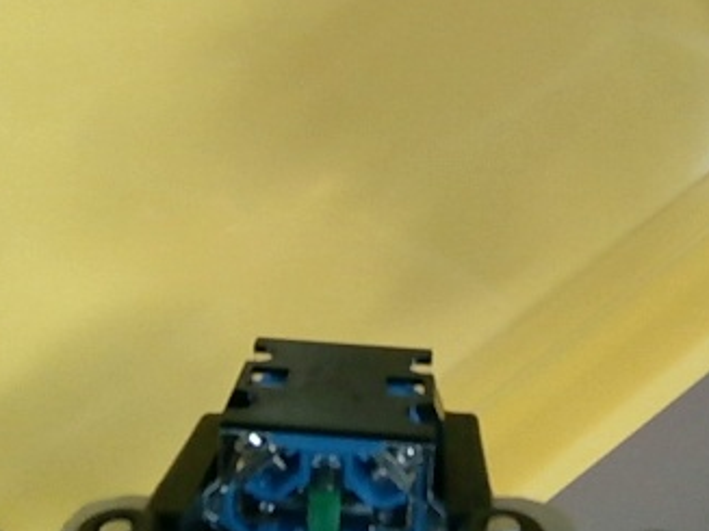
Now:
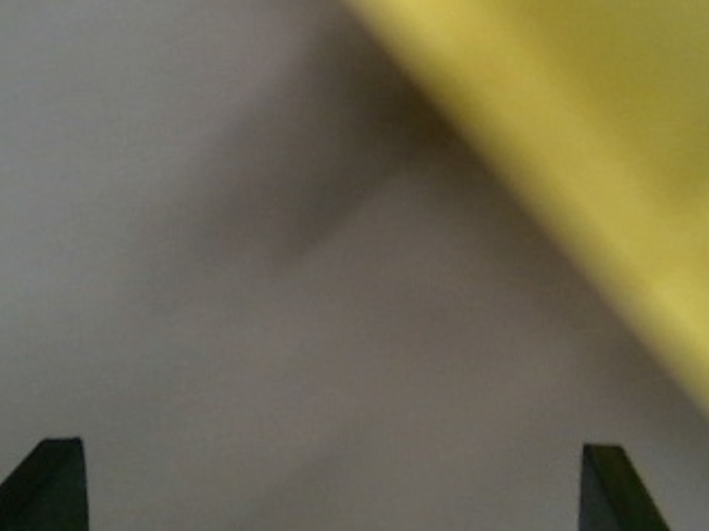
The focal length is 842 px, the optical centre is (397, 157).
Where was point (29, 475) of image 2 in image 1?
on the gripper
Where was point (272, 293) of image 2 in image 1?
out of view
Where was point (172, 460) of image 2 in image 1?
out of view
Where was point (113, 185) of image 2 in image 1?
out of view
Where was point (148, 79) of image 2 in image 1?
out of view
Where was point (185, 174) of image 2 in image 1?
out of view
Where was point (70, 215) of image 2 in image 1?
out of view
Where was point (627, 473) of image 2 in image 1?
on the gripper
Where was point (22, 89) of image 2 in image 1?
out of view
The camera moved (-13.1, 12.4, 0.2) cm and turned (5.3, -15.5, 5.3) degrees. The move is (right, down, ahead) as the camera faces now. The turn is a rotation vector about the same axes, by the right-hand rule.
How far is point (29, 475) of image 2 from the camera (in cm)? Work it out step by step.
Match in image 1: it moves with the camera, so can't triangulate
Depth ≈ 13.3 cm
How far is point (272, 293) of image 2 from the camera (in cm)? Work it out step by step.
Match in image 1: out of view, so can't triangulate
Depth ≈ 24.0 cm
